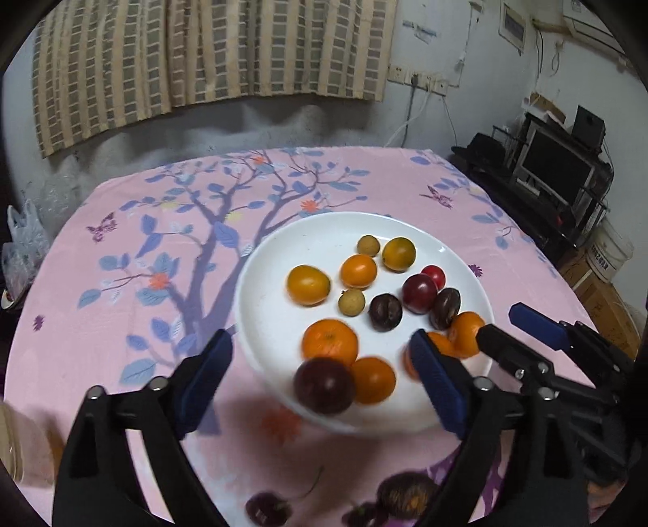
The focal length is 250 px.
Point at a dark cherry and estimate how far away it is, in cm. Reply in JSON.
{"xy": [325, 386], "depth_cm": 13.3}
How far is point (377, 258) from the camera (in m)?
0.29
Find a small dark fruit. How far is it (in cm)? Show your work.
Pixel: (385, 310)
Edge pixels: (385, 293), (385, 330)
Span in pixels = 330 - 293 = 37 px
Real span ≈ 3.3 cm
Depth = focal length * real span / span in pixels = 250 * 3.3 / 37 = 22.3 cm
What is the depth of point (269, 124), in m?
0.82
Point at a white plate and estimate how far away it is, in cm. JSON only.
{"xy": [271, 324], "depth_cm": 21.1}
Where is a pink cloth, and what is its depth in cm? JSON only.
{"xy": [133, 286], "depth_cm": 22.5}
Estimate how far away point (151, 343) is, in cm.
18.6
